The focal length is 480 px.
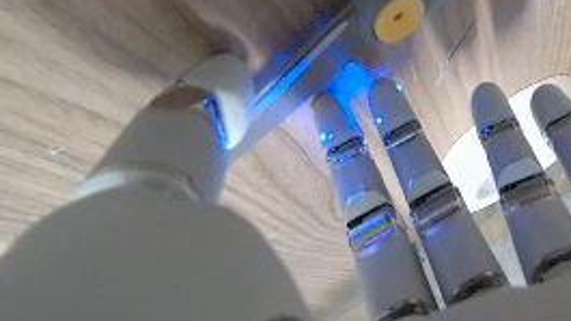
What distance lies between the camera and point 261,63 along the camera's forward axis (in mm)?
153

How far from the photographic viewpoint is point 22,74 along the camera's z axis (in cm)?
12.8

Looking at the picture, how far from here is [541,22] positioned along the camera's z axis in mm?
201

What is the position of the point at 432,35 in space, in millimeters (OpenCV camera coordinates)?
(56, -44, 175)

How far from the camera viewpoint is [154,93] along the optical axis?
0.482 feet

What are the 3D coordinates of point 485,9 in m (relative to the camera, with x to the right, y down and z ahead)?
(0.079, -0.055, 0.177)

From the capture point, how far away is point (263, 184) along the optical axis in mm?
215

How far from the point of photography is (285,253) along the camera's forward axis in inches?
11.60

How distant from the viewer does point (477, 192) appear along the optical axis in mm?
292

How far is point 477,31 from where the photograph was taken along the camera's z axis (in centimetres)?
18.5

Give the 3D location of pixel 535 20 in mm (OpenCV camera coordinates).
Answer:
(112, -59, 197)

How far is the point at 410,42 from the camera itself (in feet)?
0.57
